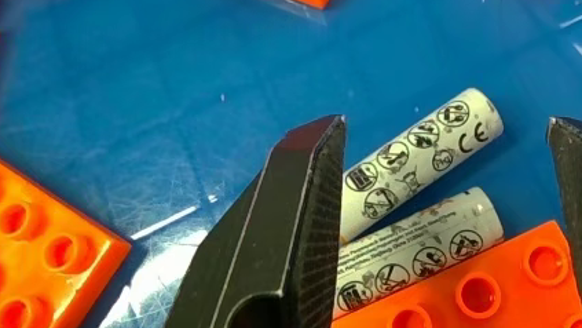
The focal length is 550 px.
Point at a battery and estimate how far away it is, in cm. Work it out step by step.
Position in the image: (407, 251)
Opposite edges: (395, 223), (421, 278)
Size in the image = sqrt((421 - 395)^2 + (278 - 223)^2) = 61 px
True size: about 1.4 cm
Depth = focal length * true size / size in the image = 550 * 1.4 / 61 = 12.6 cm
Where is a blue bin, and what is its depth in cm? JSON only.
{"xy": [147, 79], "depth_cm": 16.1}
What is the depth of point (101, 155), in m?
0.15
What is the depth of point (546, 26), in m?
0.16
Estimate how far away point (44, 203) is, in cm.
13.4
